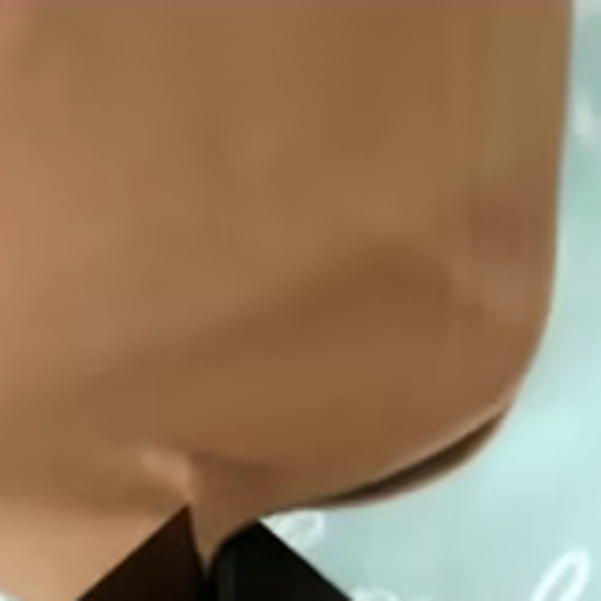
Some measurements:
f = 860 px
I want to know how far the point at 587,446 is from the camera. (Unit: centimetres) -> Roughly 19.0 centimetres from the viewpoint.
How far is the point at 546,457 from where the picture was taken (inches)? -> About 7.7 inches.
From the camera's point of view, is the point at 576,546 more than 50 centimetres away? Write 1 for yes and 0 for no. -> 0
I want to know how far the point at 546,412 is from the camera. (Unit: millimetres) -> That's 191 millimetres.
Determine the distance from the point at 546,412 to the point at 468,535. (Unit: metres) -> Approximately 0.043 metres.
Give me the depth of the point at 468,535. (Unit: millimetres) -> Around 215 millimetres.
